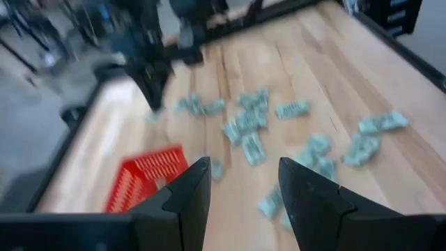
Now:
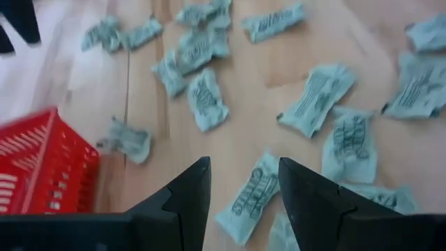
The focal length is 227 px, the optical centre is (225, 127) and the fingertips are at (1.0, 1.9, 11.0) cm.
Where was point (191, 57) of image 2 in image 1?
[245, 124]
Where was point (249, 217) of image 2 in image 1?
[274, 205]
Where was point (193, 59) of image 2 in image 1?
[246, 125]
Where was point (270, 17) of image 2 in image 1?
[289, 106]
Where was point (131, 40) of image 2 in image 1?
[207, 109]
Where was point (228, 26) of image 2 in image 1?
[266, 109]
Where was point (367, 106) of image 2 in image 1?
[335, 158]
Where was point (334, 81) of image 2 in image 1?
[320, 144]
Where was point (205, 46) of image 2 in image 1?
[253, 119]
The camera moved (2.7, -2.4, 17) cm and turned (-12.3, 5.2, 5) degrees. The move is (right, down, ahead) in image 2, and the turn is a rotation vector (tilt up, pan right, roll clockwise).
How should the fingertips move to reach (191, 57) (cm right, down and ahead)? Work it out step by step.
In image 1: (245, 124)
Lens distortion: small
Corrected for the turn = (245, 124) rotated by (12.3, -5.2, -5) degrees = (222, 74)
Shift in x = 222 − 191 = 31 px
Pixels from centre = 222 − 225 = -3 px
Depth = (focal length × move right − pixels from centre × move ahead) / shift = (227 × 2.7 − (-3) × 17) / 31 = (612.9 − (-51)) / 31 = 663.9 / 31 = 21.4 cm
Right of the camera = (x − centre x) × depth / focal length = (191 − 225) × 21.4 / 227 = -3.2 cm
Down from the camera = (y − centre y) × depth / focal length = (57 − 127) × 21.4 / 227 = -6.6 cm
From the fingertips = (right, down, depth) − fingertips = (-3.2, -6.6, 21.4) − (1.0, 1.9, 11.0) = (-4.2, -8.5, 10.4) cm
Is that point where the fingertips would close? no
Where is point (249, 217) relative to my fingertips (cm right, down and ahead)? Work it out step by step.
In image 1: (274, 205)
Lens distortion: small
Corrected for the turn = (274, 205) rotated by (12.3, -5.2, -5) degrees = (255, 149)
Shift in y = 149 − 217 = -68 px
Pixels from centre = 149 − 127 = 22 px
Depth = (focal length × move down − pixels from centre × move ahead) / shift = (227 × (-2.4) − 22 × 17) / (-68) = (-544.8 − 374) / (-68) = -918.8 / (-68) = 13.5 cm
Right of the camera = (x − centre x) × depth / focal length = (249 − 225) × 13.5 / 227 = 1.4 cm
Down from the camera = (y − centre y) × depth / focal length = (217 − 127) × 13.5 / 227 = 5.4 cm
From the fingertips = (right, down, depth) − fingertips = (1.4, 5.4, 13.5) − (1.0, 1.9, 11.0) = (0.4, 3.5, 2.5) cm
Is that point where the fingertips would close? no
